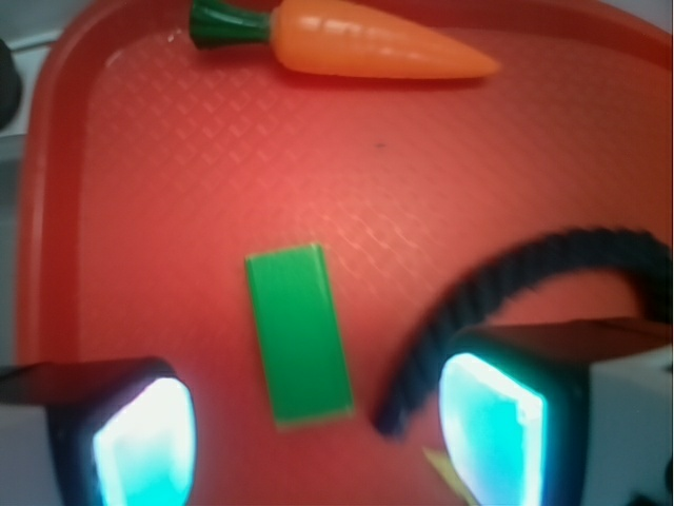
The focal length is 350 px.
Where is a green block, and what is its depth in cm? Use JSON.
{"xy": [296, 318], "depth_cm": 12.2}
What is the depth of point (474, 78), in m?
0.147
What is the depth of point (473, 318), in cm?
12.8
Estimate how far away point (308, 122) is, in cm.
14.2
